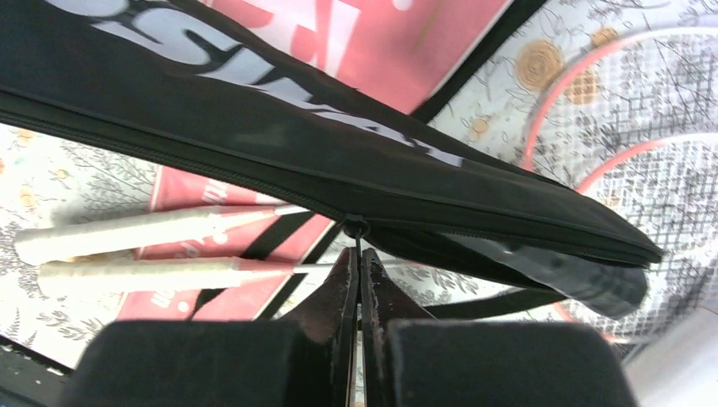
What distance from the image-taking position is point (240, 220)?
11.81 inches

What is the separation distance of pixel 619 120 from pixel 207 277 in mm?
369

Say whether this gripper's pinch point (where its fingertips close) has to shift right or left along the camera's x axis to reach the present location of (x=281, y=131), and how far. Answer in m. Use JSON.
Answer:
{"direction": "left", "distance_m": 0.032}

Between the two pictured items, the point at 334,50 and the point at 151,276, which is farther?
the point at 151,276

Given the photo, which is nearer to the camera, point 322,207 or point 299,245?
point 322,207

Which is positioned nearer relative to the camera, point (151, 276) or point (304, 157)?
point (304, 157)

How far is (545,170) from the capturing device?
0.316 m

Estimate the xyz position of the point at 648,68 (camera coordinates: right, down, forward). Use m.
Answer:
(0.234, -0.114, 0.297)

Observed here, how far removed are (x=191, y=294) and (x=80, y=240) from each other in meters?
0.098

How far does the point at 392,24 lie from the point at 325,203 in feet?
0.633

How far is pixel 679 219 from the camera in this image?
325 millimetres

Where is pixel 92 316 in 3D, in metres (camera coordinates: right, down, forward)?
(-0.258, 0.104, 0.346)

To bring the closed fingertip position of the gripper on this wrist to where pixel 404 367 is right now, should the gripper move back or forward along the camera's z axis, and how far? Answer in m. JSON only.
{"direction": "back", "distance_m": 0.117}

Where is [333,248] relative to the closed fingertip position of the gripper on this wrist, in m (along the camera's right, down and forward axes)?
(-0.026, 0.018, 0.180)

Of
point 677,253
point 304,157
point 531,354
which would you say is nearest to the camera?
point 531,354

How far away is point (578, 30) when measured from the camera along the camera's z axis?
291mm

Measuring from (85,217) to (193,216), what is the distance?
117 mm

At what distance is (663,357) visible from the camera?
319mm

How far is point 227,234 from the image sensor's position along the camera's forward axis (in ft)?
1.037

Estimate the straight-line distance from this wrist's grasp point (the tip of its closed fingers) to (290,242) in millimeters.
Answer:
179

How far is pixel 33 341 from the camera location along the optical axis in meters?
0.352

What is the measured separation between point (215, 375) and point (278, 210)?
0.278 metres

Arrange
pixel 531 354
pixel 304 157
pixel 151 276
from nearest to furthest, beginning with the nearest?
pixel 531 354 < pixel 304 157 < pixel 151 276

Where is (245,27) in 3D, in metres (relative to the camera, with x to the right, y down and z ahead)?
(-0.089, -0.136, 0.275)

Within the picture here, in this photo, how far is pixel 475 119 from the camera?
1.007 ft

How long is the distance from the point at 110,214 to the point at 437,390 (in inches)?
14.71

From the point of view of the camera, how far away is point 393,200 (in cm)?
15.0
